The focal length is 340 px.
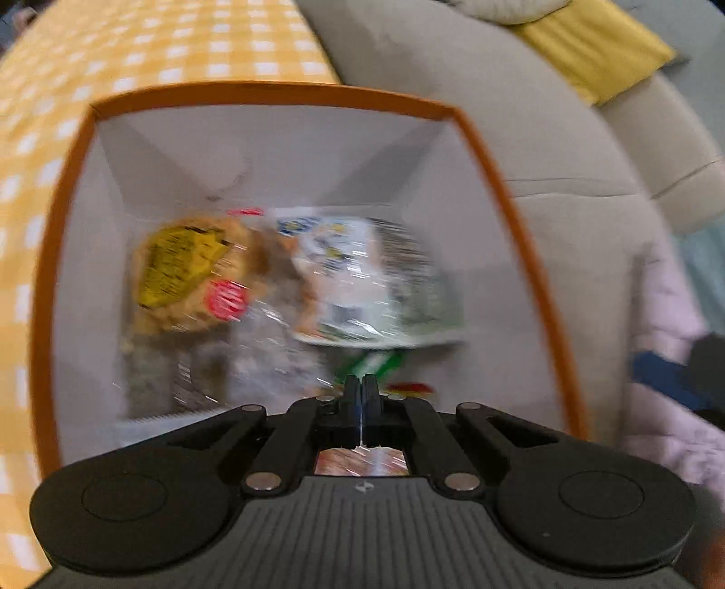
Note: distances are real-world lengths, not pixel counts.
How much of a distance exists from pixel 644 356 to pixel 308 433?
41.1cm

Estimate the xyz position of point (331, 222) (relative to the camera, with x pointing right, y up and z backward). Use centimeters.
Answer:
(-2.0, 4.9, -20.5)

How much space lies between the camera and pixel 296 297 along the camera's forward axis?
182mm

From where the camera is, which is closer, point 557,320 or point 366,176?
point 557,320

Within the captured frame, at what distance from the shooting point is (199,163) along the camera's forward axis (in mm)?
174

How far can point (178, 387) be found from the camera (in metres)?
0.15

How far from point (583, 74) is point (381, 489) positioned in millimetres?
1018

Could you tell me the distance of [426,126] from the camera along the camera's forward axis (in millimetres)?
193

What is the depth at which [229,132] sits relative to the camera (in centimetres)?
16.1

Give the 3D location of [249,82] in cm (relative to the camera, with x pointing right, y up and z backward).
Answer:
(-5.7, 10.9, -13.5)

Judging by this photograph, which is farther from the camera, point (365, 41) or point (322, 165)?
point (365, 41)

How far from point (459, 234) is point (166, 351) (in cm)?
18.3

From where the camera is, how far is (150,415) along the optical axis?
0.469ft

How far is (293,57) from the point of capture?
0.32 m

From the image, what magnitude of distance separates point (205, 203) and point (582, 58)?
980mm

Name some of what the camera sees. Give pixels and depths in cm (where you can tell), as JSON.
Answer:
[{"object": "yellow cushion", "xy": [597, 41]}, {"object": "white printed packet", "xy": [362, 281], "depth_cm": 19.6}, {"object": "orange box", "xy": [271, 91], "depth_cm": 14.4}, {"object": "yellow checked table", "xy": [135, 49]}, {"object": "yellow bag", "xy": [181, 267], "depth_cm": 15.7}]

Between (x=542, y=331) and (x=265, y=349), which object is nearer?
(x=542, y=331)

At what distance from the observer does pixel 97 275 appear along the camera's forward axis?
0.13m
